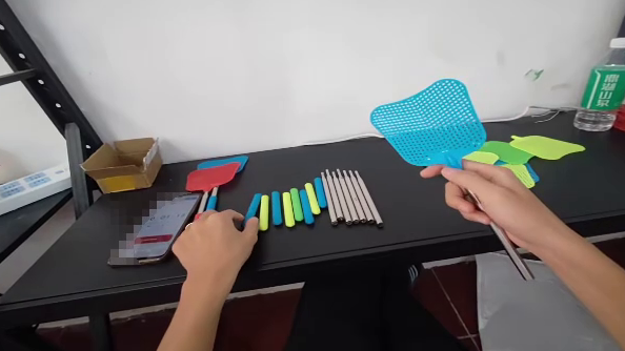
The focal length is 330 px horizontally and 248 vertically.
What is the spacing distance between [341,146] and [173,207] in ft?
1.17

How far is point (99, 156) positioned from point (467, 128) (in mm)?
676

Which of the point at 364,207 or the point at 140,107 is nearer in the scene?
the point at 364,207

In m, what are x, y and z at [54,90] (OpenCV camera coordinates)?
(-0.483, -0.215, 0.638)

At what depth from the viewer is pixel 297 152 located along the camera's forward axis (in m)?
0.73

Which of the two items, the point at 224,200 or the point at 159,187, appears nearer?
the point at 224,200

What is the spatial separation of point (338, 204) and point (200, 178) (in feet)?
0.99

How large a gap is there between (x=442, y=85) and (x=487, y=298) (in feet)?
3.44

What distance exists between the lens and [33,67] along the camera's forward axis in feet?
1.96

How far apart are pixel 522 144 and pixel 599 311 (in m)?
0.44

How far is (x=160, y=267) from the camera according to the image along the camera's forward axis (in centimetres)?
48.4

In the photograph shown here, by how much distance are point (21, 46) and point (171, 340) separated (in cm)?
65.5

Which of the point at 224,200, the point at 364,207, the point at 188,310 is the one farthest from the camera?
the point at 224,200

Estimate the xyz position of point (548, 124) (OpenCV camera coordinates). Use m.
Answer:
(0.530, -0.153, 0.706)

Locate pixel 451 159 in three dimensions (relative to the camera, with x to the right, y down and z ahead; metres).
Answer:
(0.141, -0.022, 0.329)

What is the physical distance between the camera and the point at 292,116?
71.0cm

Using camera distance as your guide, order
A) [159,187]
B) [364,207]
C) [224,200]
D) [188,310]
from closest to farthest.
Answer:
[188,310] → [364,207] → [224,200] → [159,187]

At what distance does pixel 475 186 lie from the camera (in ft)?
0.96

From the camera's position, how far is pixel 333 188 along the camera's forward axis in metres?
0.56

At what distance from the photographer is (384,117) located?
1.151 ft

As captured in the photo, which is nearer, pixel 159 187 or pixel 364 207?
pixel 364 207

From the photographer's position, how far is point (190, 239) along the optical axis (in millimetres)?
427

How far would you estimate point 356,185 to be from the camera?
564 mm
